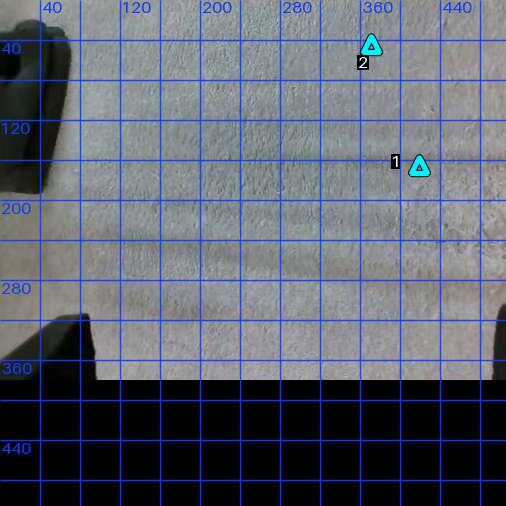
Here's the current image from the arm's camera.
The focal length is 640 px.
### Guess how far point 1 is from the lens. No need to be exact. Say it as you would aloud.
thirty-seven centimetres

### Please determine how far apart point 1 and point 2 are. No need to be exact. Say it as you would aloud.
nine centimetres

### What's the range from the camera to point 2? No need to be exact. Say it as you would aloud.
forty-one centimetres

